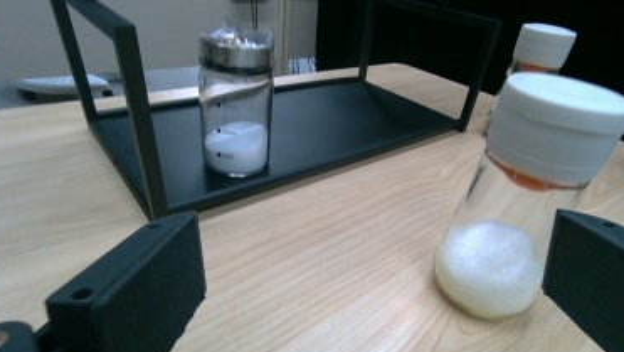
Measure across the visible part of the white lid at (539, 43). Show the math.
Actual size ≈ 5.2 cm
Edges: (519, 38), (567, 51)
Apparent size = √((567 − 519)² + (51 − 38)²) = 50 px
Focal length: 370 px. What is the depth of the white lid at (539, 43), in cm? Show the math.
Depth = focal length × actual size / apparent size = 370 × 5.2 / 50 = 38.5 cm
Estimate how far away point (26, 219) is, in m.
0.26
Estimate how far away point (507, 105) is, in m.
0.20
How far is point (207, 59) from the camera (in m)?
0.28
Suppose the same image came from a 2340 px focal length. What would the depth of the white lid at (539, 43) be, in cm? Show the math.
Depth = focal length × actual size / apparent size = 2340 × 5.2 / 50 = 243.4 cm
